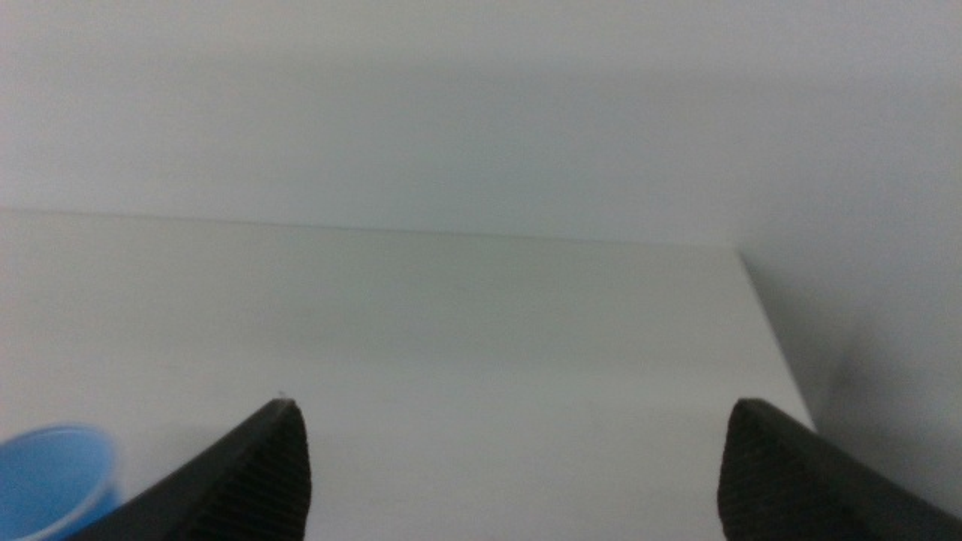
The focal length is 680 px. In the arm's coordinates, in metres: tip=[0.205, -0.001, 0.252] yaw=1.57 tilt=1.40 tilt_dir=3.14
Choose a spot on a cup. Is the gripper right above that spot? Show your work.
Cup: pixel (54, 481)
Going straight down, the gripper lands: below the picture
Error right in the picture ≈ -0.220 m
Error up in the picture ≈ 0.156 m
Picture right, in the arm's axes = (cos(yaw), sin(yaw)) = (cos(1.57), sin(1.57)) = (0.001, 1.000)
Picture up, in the arm's axes = (-sin(yaw), cos(yaw)) = (-1.000, 0.001)
Move = error right × picture right + error up × picture up = -0.220 × (0.001, 1.000) + 0.156 × (-1.000, 0.001) = (-0.156, -0.220) m
Target = tip + move = (0.205, -0.001) + (-0.156, -0.220) = (0.049, -0.221) m
Distance to move = √((-0.156)² + (-0.220)²) = 0.270 m
Lined up (within 0.02 m)? 0.270 ≥ 0.02, so no
